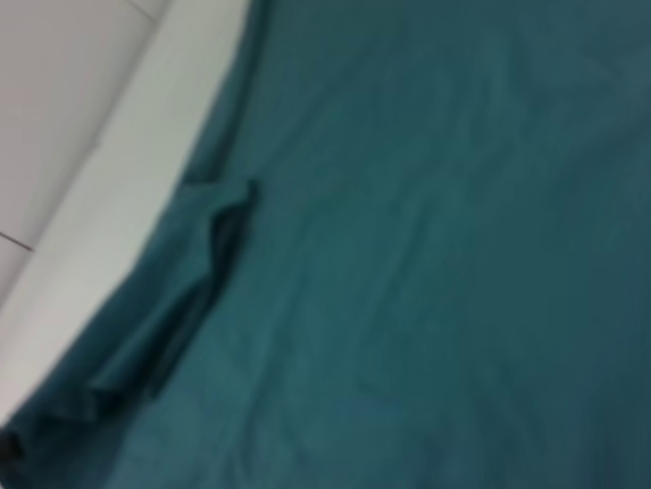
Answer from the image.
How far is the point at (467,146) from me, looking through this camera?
Approximately 37.4 centimetres.
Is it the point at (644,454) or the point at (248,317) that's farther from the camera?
The point at (248,317).
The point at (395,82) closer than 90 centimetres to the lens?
Yes.
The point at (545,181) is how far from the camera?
Approximately 32.1 centimetres.
